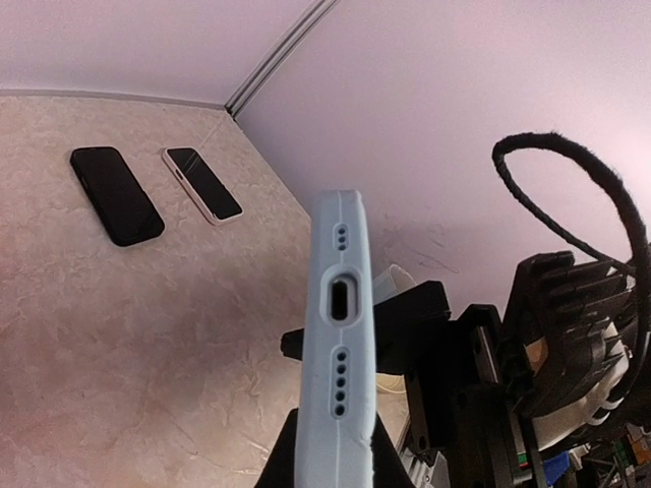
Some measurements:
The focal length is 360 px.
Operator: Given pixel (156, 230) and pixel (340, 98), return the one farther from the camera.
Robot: pixel (340, 98)
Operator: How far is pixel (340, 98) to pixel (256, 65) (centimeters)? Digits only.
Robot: 21.6
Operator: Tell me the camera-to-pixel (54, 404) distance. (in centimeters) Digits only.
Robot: 20.9
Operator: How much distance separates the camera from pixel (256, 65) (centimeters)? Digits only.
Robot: 75.3
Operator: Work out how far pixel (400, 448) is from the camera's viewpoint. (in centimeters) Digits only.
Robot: 46.4
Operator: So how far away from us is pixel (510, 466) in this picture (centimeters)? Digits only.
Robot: 10.3
